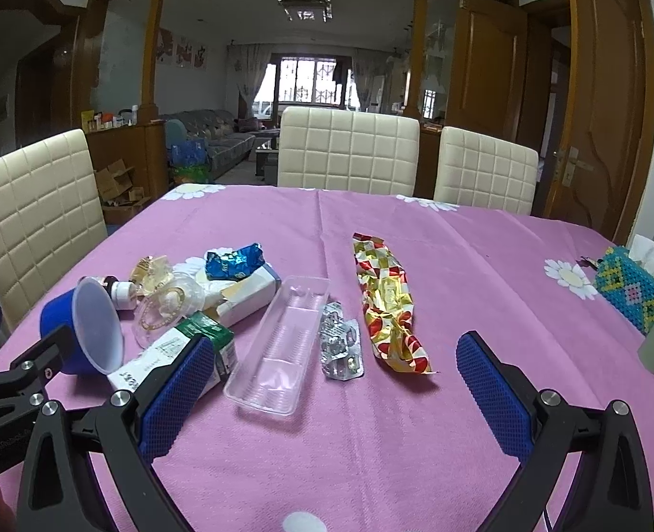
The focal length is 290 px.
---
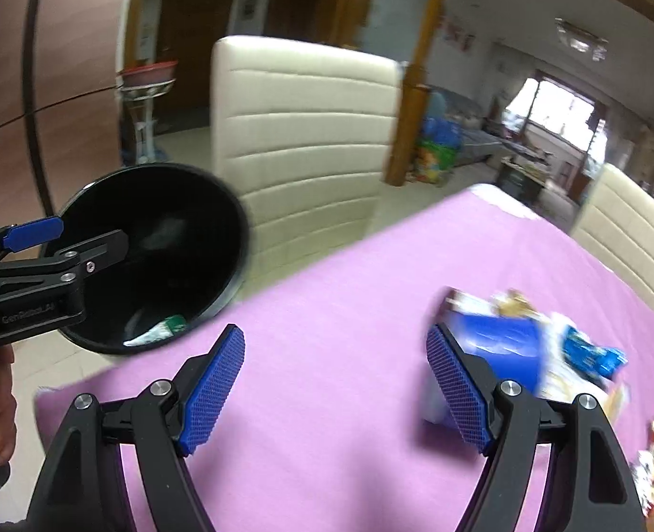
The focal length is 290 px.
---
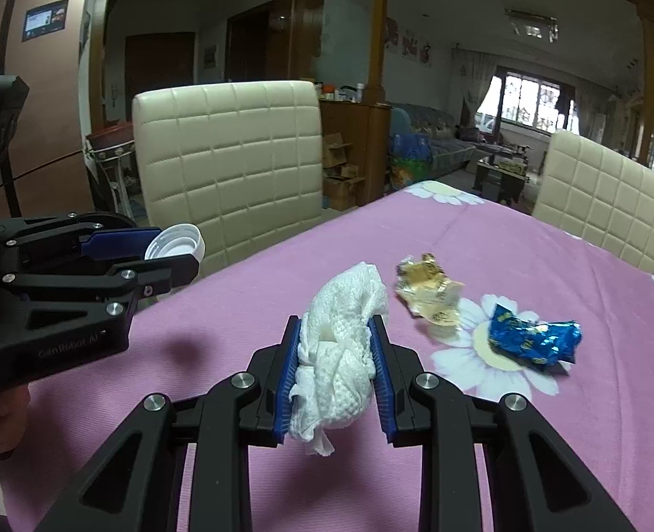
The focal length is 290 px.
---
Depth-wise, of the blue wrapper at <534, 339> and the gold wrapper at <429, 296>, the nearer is the blue wrapper.
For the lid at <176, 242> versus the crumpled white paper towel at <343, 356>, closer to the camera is the crumpled white paper towel.
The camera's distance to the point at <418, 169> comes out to 2.44 m.
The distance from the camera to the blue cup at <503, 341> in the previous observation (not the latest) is 0.14 m.
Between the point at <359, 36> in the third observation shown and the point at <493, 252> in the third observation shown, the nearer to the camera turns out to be the point at <493, 252> in the third observation shown.
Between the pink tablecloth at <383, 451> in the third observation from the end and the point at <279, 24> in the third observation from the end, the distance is 5.17 m.
